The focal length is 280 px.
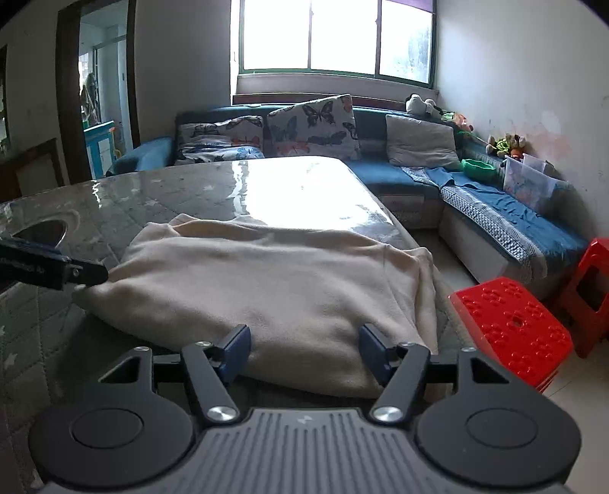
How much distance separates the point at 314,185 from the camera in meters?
0.443

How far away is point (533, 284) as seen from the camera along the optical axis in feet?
3.120

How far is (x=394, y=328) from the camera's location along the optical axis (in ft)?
0.512

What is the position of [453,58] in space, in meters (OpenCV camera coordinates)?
(1.452, -2.024, 1.932)

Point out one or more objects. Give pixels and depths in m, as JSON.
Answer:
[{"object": "cream garment", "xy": [273, 282], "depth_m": 0.203}, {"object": "blue corner sofa", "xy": [506, 224], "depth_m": 1.079}]

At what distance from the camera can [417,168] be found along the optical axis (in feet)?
5.769

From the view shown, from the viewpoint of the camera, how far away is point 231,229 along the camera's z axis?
26.2 centimetres

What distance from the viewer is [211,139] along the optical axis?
5.528 feet

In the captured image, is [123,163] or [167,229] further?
[123,163]

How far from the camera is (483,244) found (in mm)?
1181

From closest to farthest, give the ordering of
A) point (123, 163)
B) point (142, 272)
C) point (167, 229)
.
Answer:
point (142, 272)
point (167, 229)
point (123, 163)

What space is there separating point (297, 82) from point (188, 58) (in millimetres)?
1081

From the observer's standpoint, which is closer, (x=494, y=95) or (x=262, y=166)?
(x=262, y=166)

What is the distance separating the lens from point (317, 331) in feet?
0.533

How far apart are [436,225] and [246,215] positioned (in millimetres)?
1542

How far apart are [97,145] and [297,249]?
3.539 metres

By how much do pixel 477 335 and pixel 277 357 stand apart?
15.6 centimetres

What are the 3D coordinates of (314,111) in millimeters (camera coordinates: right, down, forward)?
(61, -1048, 1734)
